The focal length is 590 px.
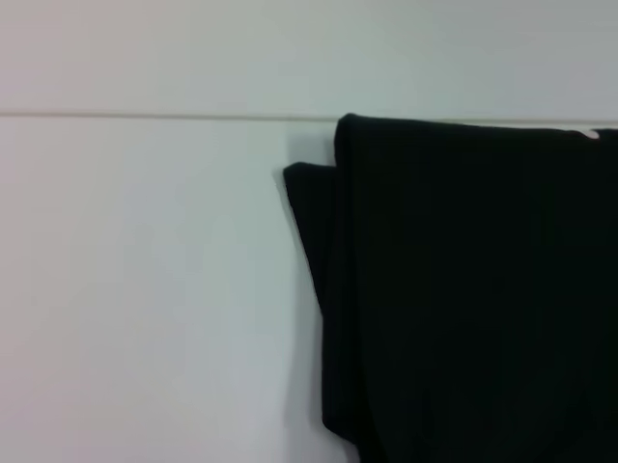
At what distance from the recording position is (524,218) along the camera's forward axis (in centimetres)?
30.9

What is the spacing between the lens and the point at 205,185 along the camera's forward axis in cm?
29.5

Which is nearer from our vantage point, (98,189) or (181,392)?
(181,392)

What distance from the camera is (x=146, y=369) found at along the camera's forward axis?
0.759 feet

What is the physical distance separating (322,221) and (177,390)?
0.109 m

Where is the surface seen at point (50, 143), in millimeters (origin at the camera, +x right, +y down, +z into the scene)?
(-123, -45, 290)

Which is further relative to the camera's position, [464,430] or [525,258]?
[525,258]

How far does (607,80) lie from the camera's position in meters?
0.438

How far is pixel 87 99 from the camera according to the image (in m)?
0.311

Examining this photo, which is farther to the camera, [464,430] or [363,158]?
[363,158]

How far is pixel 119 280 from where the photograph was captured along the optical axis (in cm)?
25.3

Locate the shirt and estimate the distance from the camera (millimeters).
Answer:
[463, 290], 272 millimeters

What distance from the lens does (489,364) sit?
0.253m

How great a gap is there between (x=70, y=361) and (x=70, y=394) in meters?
0.013

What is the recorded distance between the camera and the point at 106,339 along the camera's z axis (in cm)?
23.6

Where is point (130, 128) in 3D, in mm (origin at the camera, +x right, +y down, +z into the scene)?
(-89, -55, 307)

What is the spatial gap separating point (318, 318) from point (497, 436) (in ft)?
0.284

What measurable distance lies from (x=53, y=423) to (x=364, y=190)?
168 millimetres
